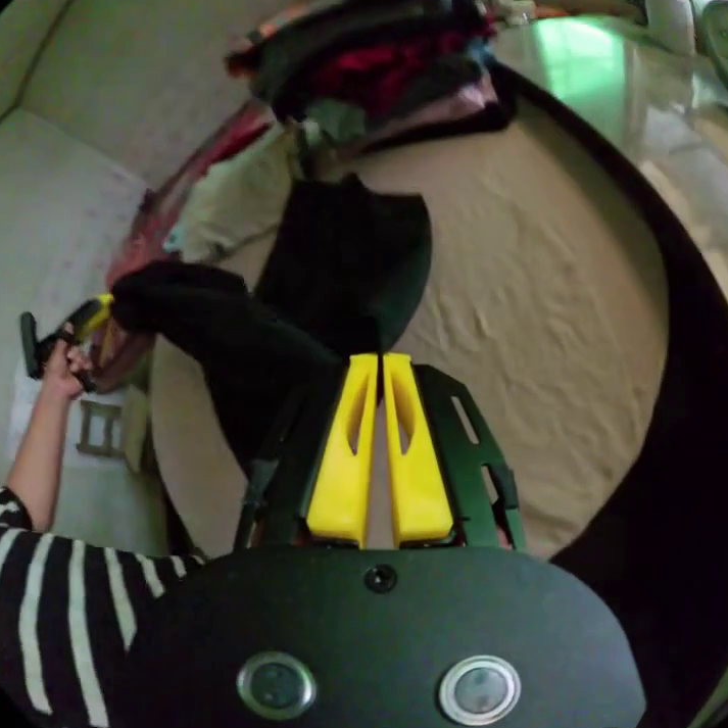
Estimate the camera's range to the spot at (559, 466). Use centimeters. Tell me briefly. In camera coordinates, the spot at (559, 466) has a depth of 22.0 centimeters.
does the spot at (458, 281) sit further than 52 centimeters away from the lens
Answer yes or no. no
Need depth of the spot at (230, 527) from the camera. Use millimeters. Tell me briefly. The depth of the spot at (230, 527) is 435 millimeters.
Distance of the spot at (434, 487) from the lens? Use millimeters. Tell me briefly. The distance from the camera to the spot at (434, 487) is 67 millimeters.
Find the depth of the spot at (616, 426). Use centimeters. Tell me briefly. In camera coordinates, the spot at (616, 426) has a depth of 19.9 centimeters.
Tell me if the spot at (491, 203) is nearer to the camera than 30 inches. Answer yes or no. yes
